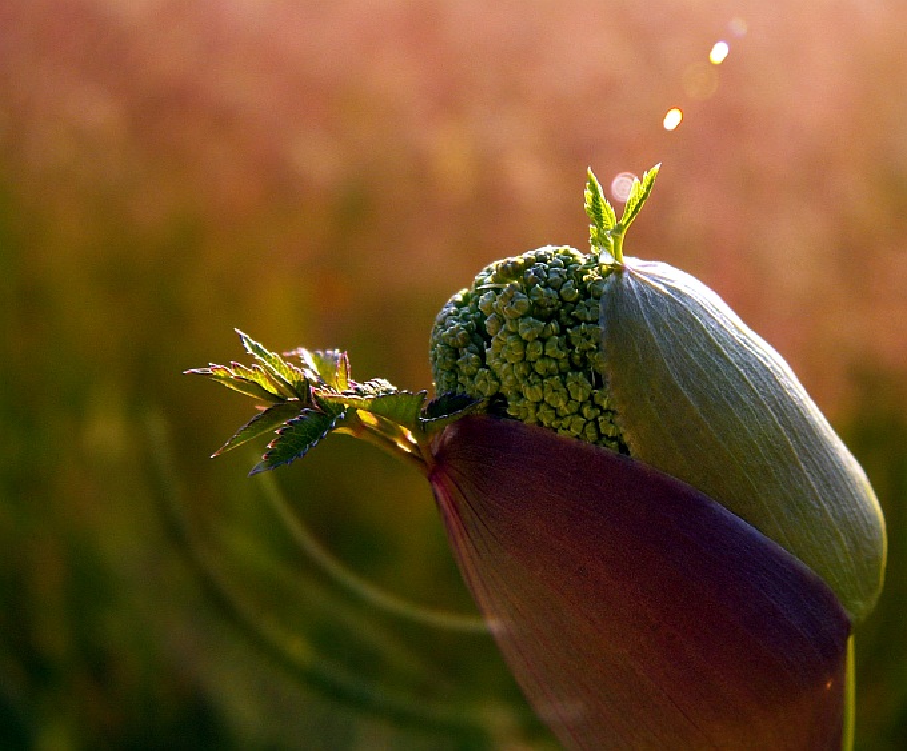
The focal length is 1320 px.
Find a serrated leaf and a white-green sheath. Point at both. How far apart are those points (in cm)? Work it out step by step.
Serrated leaf: at (383, 404), depth: about 16.1 cm
White-green sheath: at (736, 424), depth: about 16.5 cm
Difference across the image: about 4.4 cm
Depth difference = 16.5 - 16.1 = 0.4 cm
Total distance = sqrt(difference across the image^2 + depth difference^2) = sqrt(4.4^2 + 0.4^2) = 4.4 cm
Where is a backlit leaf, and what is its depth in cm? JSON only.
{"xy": [298, 438], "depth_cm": 15.9}
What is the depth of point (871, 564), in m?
0.173
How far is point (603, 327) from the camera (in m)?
0.164
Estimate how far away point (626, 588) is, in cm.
16.4
